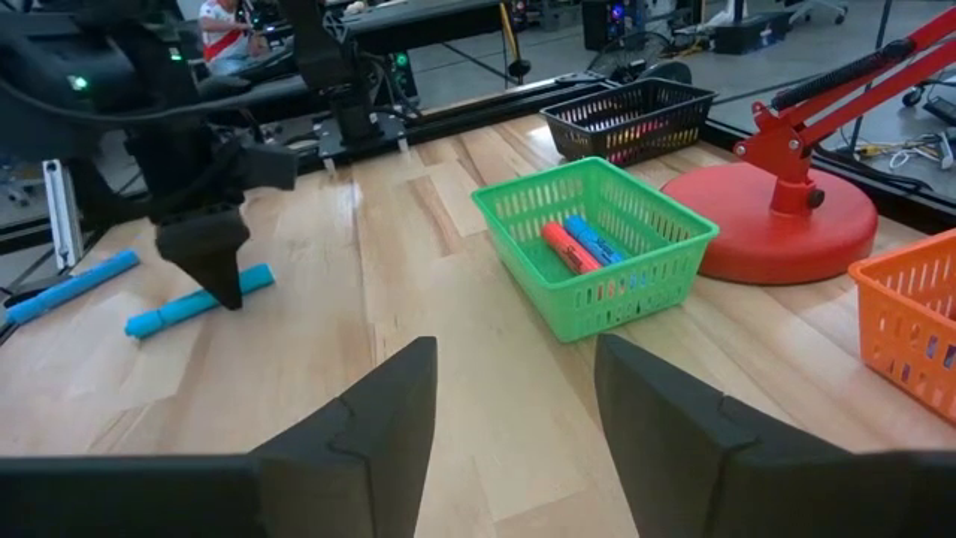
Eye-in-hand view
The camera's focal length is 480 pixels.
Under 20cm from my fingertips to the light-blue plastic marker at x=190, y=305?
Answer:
Nope.
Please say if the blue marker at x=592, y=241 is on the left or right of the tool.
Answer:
Right.
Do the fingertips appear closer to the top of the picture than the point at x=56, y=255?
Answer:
Nope.
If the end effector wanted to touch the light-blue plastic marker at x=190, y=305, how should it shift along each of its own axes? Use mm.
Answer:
Left: 257mm, then down: 117mm, then forward: 283mm.
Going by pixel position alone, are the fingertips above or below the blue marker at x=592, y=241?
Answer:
Below.
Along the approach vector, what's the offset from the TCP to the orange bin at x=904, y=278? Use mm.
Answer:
132mm.
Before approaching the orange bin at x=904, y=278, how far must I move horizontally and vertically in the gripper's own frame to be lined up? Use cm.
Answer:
Right: 20.9cm, then down: 3.3cm.
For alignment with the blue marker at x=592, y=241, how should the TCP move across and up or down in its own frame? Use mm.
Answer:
Right: 79mm, then down: 51mm.
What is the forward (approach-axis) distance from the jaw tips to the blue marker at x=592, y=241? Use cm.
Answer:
25.7cm.
